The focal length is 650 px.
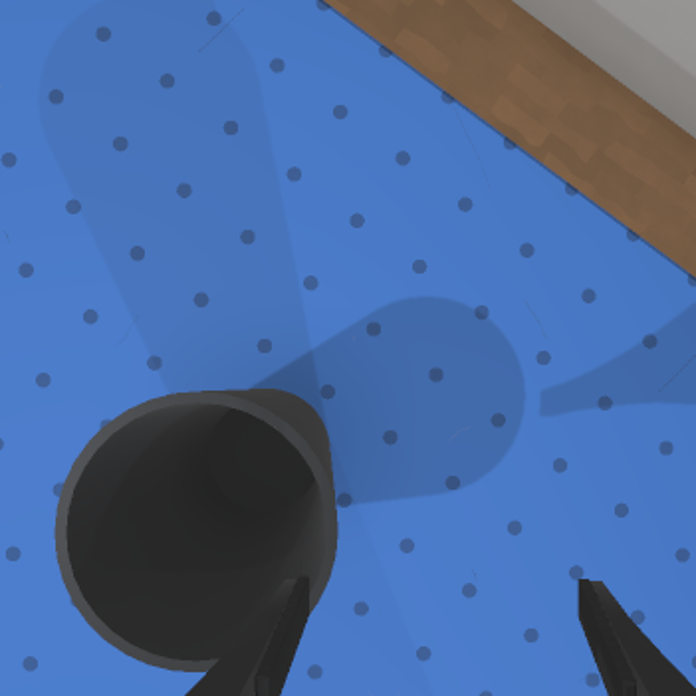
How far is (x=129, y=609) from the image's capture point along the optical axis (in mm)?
190

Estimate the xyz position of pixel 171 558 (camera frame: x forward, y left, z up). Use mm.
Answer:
(218, 55, -66)

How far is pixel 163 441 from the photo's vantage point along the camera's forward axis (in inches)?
8.72

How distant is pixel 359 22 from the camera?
0.852m

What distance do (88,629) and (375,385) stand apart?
0.151 m

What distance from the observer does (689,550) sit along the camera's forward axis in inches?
10.29

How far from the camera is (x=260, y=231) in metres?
0.265

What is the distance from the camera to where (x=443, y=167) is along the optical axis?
0.847ft

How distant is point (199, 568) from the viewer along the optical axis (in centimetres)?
22.1

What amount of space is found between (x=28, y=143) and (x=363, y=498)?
0.644ft

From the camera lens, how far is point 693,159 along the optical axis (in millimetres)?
832

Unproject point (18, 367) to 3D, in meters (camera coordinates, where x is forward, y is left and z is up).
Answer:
(0.275, 0.130, -0.007)
